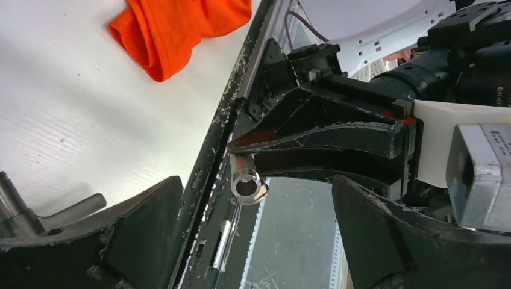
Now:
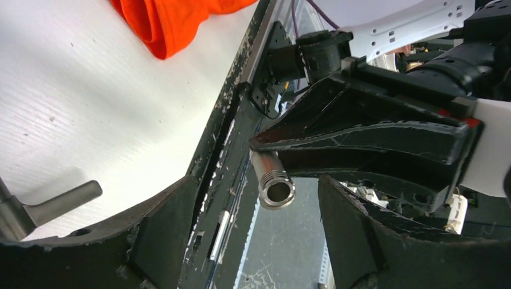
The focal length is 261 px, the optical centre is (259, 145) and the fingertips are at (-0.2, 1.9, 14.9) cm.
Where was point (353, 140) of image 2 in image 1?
[313, 141]
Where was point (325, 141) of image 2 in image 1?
[290, 142]
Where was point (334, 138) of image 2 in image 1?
[296, 139]
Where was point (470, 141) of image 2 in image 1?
[411, 138]
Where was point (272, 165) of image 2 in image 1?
[244, 165]
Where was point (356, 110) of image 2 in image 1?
[321, 115]
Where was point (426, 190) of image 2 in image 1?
[380, 184]
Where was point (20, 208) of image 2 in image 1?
[35, 219]
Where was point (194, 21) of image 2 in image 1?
[188, 45]
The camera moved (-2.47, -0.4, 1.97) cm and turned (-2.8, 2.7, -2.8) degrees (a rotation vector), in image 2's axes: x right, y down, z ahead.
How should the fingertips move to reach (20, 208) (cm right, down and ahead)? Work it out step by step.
Match in image 1: (35, 219)
Lens distortion: small
Corrected for the turn = (35, 219) rotated by (2.8, -2.7, 2.8) degrees = (12, 197)
Shift in y = 197 - 208 = -11 px
Pixels from centre = 197 - 145 = 52 px
Depth = (focal length * move down - pixels from centre * move ahead) / shift = (261 * (-0.4) - 52 * 1.97) / (-11) = (-104.4 - 102.44) / (-11) = -206.84 / (-11) = 18.8 cm
Right of the camera ≈ -17.4 cm
Down from the camera ≈ 4.5 cm
From the fingertips = (right, down, depth) - fingertips = (-17.4, 4.5, 18.8) - (-0.2, 1.9, 14.9) = (-17.2, 2.6, 3.9) cm
If I closed now, would that point be between the fingertips? no
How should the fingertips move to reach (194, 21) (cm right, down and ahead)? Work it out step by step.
Match in image 1: (188, 45)
Lens distortion: small
Corrected for the turn = (188, 45) rotated by (2.8, -2.7, 2.8) degrees = (178, 25)
Shift in x = 178 - 194 = -16 px
Pixels from centre = 178 - 259 = -81 px
Depth = (focal length * move right - pixels from centre * move ahead) / shift = (261 * (-2.47) - (-81) * 1.97) / (-16) = (-644.67 - (-159.57)) / (-16) = -485.1 / (-16) = 30.3 cm
Right of the camera = (x - centre x) * depth / focal length = (194 - 259) * 30.3 / 261 = -7.5 cm
Down from the camera = (y - centre y) * depth / focal length = (21 - 145) * 30.3 / 261 = -14.4 cm
From the fingertips = (right, down, depth) - fingertips = (-7.5, -14.4, 30.3) - (-0.2, 1.9, 14.9) = (-7.3, -16.3, 15.4) cm
If I closed now, would that point be between the fingertips? no
